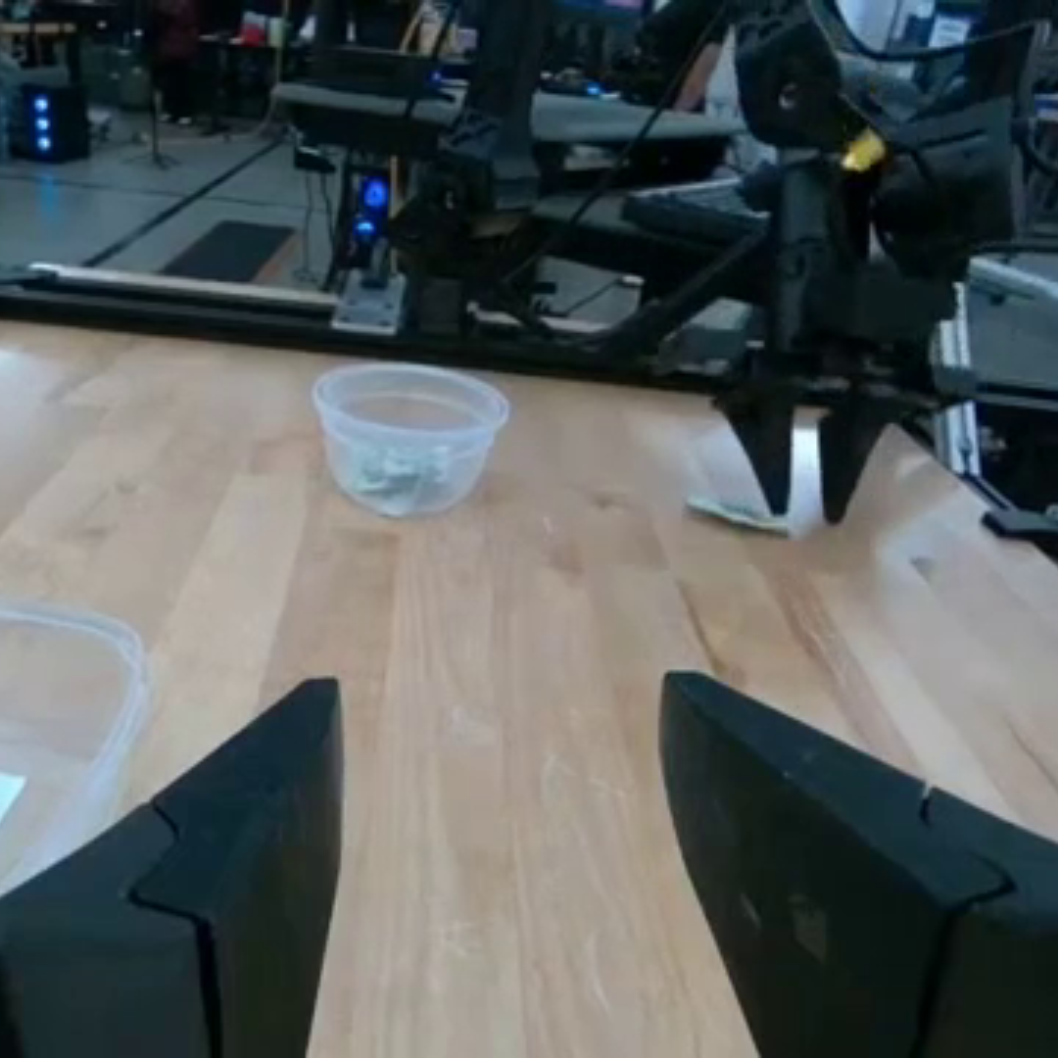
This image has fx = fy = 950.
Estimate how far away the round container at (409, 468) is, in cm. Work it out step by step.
Physical span: about 8.8 cm
Edges: (327, 440), (492, 440)
Apparent span = 492 - 327 = 165 px
Distance = focal length * physical span / apparent span = 950 * 8.8 / 165 = 50.7 cm
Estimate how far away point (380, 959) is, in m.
0.27
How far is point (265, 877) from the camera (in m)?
0.07
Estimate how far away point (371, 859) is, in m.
0.30
